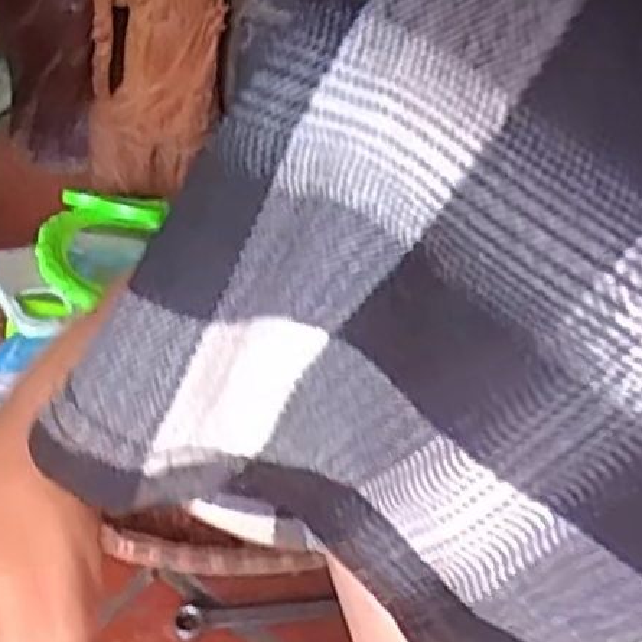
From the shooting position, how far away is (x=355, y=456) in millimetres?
214

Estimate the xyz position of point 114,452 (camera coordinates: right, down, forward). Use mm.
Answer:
(-39, 24, 185)

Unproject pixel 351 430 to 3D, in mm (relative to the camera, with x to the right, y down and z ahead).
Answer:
(6, 22, 212)

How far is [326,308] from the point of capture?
194 mm

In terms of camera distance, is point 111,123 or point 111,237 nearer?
point 111,237

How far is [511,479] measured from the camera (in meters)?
0.196

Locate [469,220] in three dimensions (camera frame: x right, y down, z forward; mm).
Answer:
(25, -17, 171)

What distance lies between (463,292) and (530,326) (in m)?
0.012

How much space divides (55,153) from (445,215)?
730 mm

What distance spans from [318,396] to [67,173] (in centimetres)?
70.5

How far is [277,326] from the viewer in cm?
19.4

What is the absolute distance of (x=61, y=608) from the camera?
0.241 metres

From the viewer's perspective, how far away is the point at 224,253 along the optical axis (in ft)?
0.576

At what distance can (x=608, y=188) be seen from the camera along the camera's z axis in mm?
163

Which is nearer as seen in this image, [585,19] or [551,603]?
[585,19]

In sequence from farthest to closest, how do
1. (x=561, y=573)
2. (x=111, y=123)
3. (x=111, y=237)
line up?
(x=111, y=123) → (x=111, y=237) → (x=561, y=573)

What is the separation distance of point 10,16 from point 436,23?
2.219ft

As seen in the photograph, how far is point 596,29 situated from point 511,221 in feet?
0.108

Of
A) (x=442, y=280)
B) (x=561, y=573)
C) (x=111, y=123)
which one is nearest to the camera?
(x=442, y=280)

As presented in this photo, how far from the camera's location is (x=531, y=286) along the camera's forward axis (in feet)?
0.568

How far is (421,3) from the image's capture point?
164 millimetres

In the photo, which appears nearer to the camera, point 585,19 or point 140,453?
point 585,19

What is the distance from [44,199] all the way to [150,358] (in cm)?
73.5
